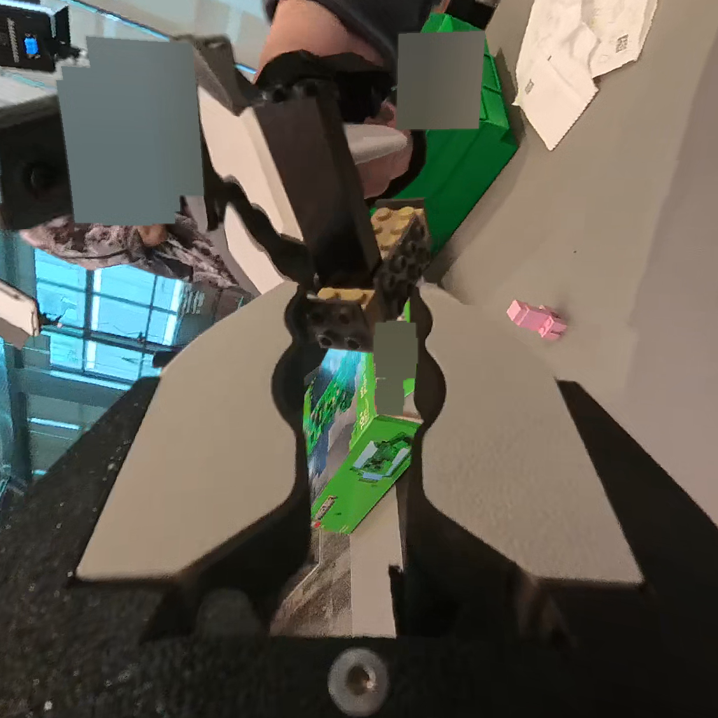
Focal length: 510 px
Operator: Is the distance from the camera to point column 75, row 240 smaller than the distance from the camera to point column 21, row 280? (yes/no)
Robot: Yes.
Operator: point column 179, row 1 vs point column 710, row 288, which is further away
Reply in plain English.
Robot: Of point column 179, row 1 and point column 710, row 288, the camera is farther from point column 179, row 1.
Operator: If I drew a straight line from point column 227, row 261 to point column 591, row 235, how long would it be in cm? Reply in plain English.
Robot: The distance from point column 227, row 261 to point column 591, row 235 is 29.5 cm.
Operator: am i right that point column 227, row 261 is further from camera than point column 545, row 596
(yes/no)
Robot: Yes.
